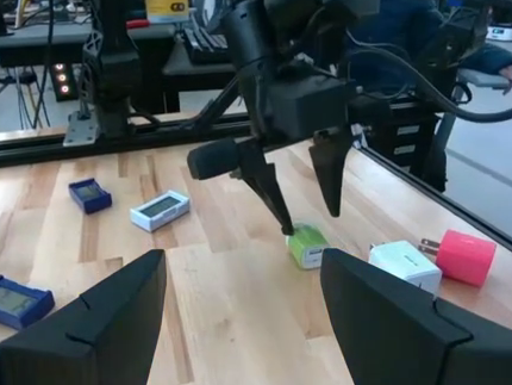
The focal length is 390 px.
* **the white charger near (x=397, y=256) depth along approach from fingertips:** 0.190m.
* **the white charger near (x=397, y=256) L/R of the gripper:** Right.
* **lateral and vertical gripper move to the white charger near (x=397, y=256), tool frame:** Right 0.145m, then down 0.103m.
